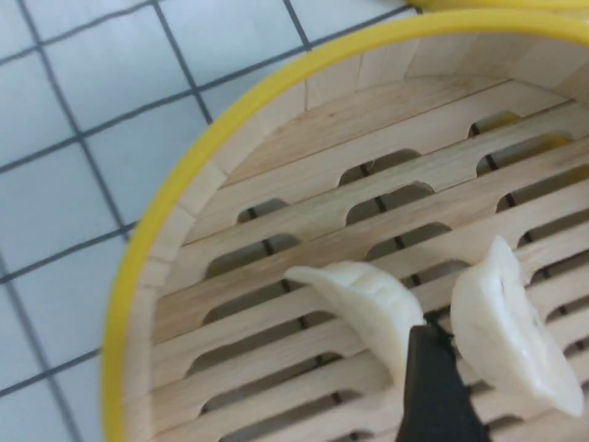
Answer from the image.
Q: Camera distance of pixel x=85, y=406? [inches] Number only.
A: 8.3
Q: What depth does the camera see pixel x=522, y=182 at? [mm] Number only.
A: 195
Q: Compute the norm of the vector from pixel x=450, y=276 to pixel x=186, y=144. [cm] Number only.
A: 11.3
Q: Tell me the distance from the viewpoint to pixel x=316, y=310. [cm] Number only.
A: 18.9
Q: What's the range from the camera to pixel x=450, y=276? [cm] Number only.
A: 18.8
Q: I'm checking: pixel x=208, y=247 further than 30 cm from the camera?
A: No.
